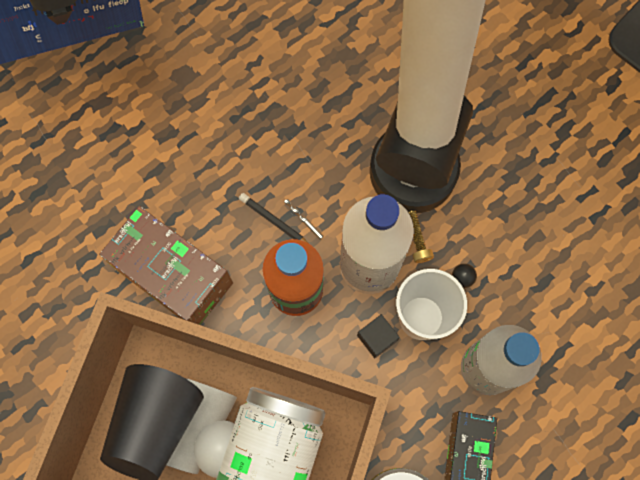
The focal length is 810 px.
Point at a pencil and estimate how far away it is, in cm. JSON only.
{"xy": [271, 217], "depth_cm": 93.5}
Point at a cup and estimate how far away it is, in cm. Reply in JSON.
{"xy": [431, 304], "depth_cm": 91.3}
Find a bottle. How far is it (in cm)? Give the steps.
Pixel: (501, 360)
Opposite edges: (484, 336), (517, 386)
Apparent span = sqrt((517 - 484)^2 + (386 - 336)^2) = 60 px
Actual span: about 5.6 cm
Distance = focal length * actual span / apparent span = 810 * 5.6 / 60 = 75.6 cm
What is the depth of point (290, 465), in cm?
71.8
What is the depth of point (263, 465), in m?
0.712
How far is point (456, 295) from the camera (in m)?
0.848
